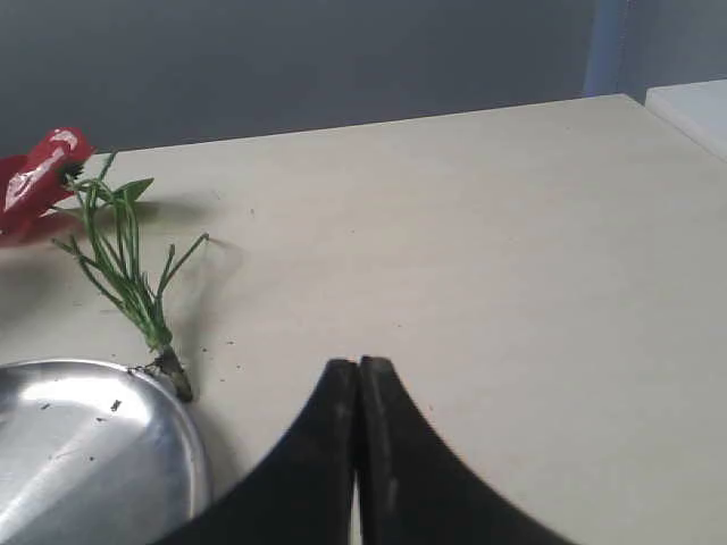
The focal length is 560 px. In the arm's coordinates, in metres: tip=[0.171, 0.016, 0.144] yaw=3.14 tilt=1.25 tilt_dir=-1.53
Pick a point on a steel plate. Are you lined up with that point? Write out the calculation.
Steel plate: pixel (102, 454)
Where the gripper would land if lowered straight down: below the image
Error right in the image ≈ -0.161 m
Error up in the image ≈ 0.104 m
Image right, in the arm's axes = (cos(yaw), sin(yaw)) = (cos(3.14), sin(3.14)) = (-1.000, 0.002)
Image up, in the arm's axes = (-sin(yaw), cos(yaw)) = (-0.002, -1.000)
Move = error right × image right + error up × image up = -0.161 × (-1.000, 0.002) + 0.104 × (-0.002, -1.000) = (0.161, -0.104) m
Target = tip + move = (0.171, 0.016) + (0.161, -0.104) = (0.332, -0.088) m
Length of the move = √(0.161² + (-0.104)²) = 0.192 m
Lined up (within 0.02 m)? 0.192 ≥ 0.02, so no
